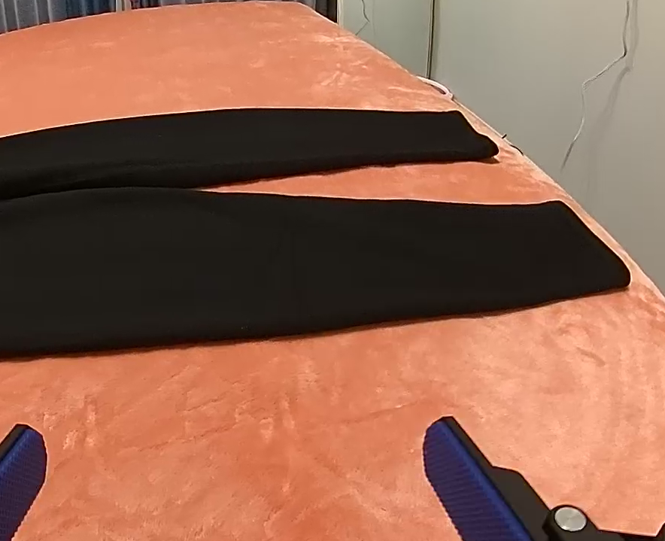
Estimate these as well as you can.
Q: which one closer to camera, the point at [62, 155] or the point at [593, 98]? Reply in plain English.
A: Going with the point at [62, 155].
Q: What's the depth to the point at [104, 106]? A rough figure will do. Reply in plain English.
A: Roughly 53 cm.
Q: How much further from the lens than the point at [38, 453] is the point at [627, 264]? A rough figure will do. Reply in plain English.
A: 28 cm more distance.
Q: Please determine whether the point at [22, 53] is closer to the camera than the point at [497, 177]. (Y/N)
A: N.
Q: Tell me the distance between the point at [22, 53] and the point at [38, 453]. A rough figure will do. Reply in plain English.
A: They're about 118 cm apart.
